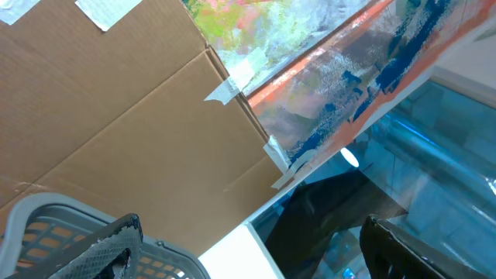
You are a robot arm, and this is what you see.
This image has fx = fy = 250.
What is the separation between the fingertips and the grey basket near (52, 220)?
The gap is 39.8 centimeters.
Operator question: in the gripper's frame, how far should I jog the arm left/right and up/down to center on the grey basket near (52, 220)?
You'd move 28.5 centimeters to the left and 19.1 centimeters down.
